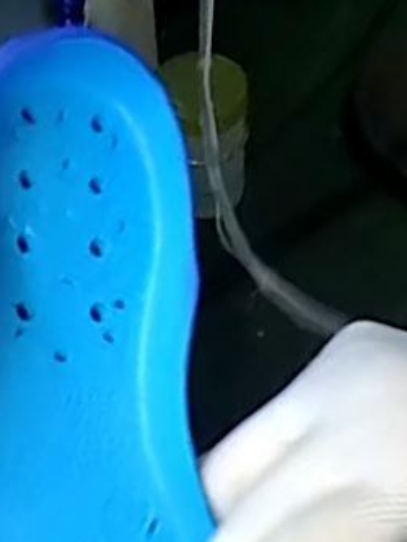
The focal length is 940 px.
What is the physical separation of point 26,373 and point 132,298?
0.141ft

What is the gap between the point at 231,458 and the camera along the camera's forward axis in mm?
239

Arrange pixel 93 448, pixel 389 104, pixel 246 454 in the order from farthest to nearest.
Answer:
pixel 389 104, pixel 93 448, pixel 246 454

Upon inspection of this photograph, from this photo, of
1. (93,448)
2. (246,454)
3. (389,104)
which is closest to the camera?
(246,454)

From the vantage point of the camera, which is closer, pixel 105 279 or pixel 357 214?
pixel 105 279

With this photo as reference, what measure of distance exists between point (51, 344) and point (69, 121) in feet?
0.241

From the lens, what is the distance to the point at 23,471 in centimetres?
27.2

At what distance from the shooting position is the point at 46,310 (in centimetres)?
28.5

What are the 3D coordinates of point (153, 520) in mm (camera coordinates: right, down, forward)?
(-15, 76, 287)

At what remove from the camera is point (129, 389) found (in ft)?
0.952

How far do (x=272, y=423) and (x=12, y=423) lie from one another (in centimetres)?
8.1

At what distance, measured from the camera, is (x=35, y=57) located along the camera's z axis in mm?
286

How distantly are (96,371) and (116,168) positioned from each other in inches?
2.66

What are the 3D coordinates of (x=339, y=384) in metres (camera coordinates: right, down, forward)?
(0.032, 0.027, 0.228)

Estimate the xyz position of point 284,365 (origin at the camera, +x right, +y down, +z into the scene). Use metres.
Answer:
(0.118, 0.139, 1.395)

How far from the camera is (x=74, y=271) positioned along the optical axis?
293 mm

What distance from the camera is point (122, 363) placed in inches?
11.47

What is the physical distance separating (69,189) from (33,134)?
0.068 feet

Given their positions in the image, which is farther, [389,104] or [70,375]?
[389,104]

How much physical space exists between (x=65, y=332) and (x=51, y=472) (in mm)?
42

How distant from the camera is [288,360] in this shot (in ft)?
4.601

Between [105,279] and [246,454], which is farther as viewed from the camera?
[105,279]

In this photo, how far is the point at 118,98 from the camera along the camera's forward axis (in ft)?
0.993
